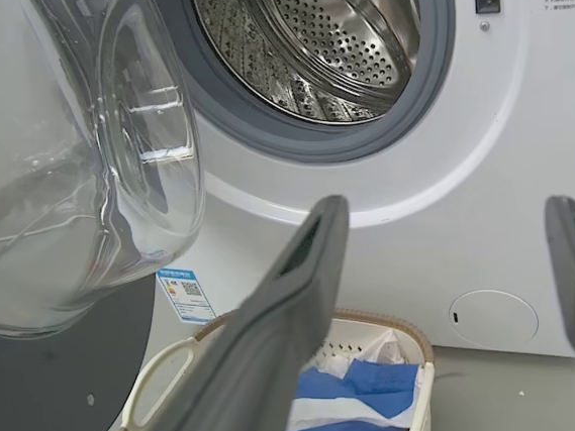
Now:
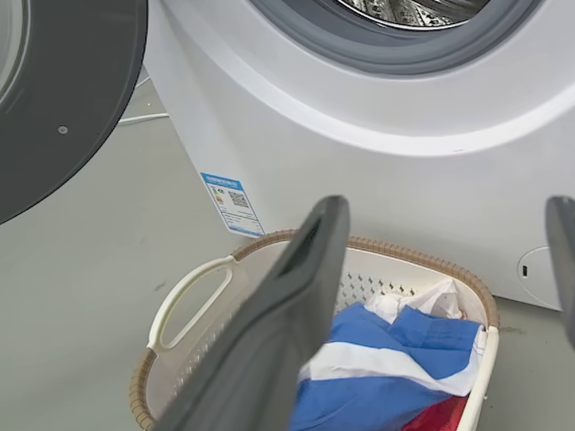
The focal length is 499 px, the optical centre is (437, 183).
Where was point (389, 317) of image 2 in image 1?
[340, 373]
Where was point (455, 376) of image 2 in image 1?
[403, 414]
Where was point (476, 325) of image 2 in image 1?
[416, 366]
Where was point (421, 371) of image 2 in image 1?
[373, 412]
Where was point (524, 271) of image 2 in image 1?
[456, 317]
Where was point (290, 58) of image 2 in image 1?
[236, 156]
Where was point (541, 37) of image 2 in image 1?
[438, 125]
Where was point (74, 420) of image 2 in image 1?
out of view
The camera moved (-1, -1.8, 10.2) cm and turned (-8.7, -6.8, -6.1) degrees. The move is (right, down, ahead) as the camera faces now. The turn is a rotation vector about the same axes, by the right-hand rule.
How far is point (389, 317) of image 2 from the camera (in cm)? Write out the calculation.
Match in image 1: (340, 373)
Lens distortion: small
Corrected for the turn = (340, 373) rotated by (8.7, 6.8, 6.1) degrees = (389, 281)
Parallax in y = 281 - 317 = -36 px
Pixels from centre = 281 - 183 = 98 px
Depth = (focal length · move down - pixels from centre · move ahead) / parallax = (499 · (-1.8) - 98 · 10.2) / (-36) = (-898.2 - 999.6) / (-36) = -1897.8 / (-36) = 52.7 cm
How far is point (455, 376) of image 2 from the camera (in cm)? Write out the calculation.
Match in image 1: (403, 414)
Lens distortion: small
Corrected for the turn = (403, 414) rotated by (8.7, 6.8, 6.1) degrees = (443, 325)
Parallax in y = 325 - 376 = -51 px
Pixels from centre = 325 - 183 = 142 px
Depth = (focal length · move down - pixels from centre · move ahead) / parallax = (499 · (-1.8) - 142 · 10.2) / (-51) = (-898.2 - 1448.4) / (-51) = -2346.6 / (-51) = 46.0 cm
